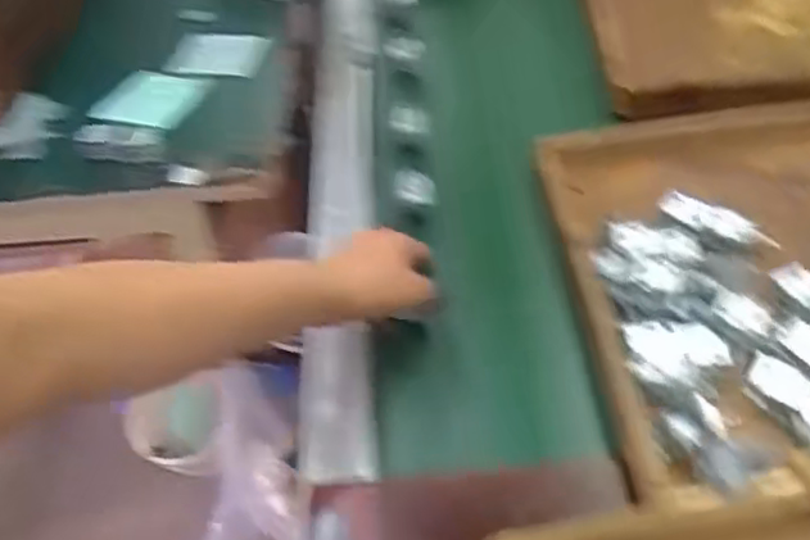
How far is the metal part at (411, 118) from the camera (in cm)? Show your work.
Opposite edges: (388, 120), (429, 120)
Physical size ≈ 4.5 cm
Apparent size = 429 − 388 = 41 px
Focal length ≈ 810 px
Depth = focal length × physical size ÷ apparent size = 810 × 4.5 ÷ 41 = 88.9 cm
